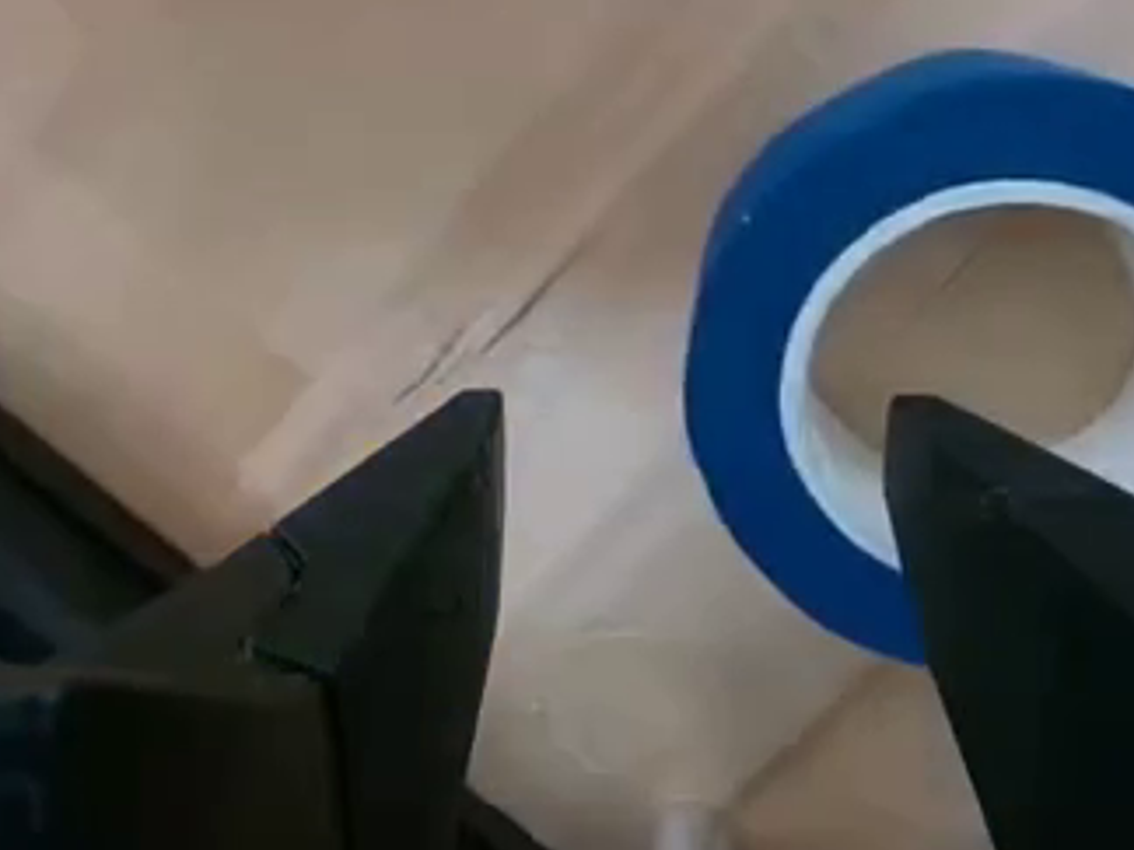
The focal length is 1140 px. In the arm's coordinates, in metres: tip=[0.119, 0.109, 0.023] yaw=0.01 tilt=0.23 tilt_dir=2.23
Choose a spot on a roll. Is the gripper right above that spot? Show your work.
Roll: at (1016, 355)
Spot straight below the gripper: (706, 430)
Error right in the picture ≈ 0.036 m
Error up in the picture ≈ 0.004 m
Picture right, in the arm's axes = (cos(yaw), sin(yaw)) = (cos(0.01), sin(0.01)) = (1.000, 0.010)
Picture up, in the arm's axes = (-sin(yaw), cos(yaw)) = (-0.010, 1.000)
Move = error right * picture right + error up * picture up = 0.036 * (1.000, 0.010) + 0.004 * (-0.010, 1.000) = (0.036, 0.004) m
Target = tip + move = (0.119, 0.109) + (0.036, 0.004) = (0.155, 0.113) m
Distance to move = sqrt(0.036^2 + 0.004^2) = 0.036 m
Lined up (within 0.02 m)? 0.036 >= 0.02, so no
